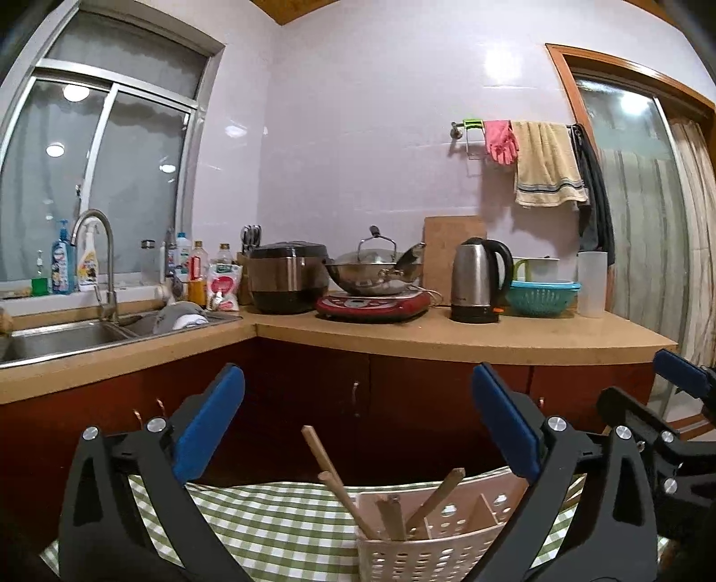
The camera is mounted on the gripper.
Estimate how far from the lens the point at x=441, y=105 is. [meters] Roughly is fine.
1.03 meters
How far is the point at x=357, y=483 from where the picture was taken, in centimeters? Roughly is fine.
68 centimeters
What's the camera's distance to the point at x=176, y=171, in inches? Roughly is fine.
46 inches
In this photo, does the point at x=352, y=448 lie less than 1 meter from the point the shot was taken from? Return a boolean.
True
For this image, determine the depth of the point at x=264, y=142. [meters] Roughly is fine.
1.49 meters
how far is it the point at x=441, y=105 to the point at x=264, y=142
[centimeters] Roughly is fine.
108 centimeters
